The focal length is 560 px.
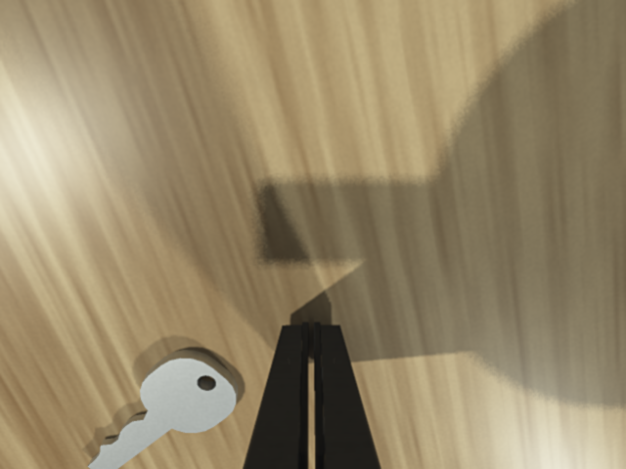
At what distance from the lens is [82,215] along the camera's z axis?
10.3cm

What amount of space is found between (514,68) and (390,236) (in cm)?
3.5

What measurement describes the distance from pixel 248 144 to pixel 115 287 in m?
0.040

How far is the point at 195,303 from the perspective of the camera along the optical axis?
4.37 inches

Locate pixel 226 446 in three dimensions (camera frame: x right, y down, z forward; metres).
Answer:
(-0.020, 0.048, 0.127)

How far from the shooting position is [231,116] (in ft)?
0.312

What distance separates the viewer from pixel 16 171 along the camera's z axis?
10.0 cm

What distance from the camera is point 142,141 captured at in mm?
97

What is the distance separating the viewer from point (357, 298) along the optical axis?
0.363ft

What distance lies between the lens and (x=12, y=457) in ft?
0.423

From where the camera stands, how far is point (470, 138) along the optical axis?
97mm

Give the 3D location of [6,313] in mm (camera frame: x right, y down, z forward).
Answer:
(-61, 16, 112)

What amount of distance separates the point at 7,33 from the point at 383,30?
0.060 meters
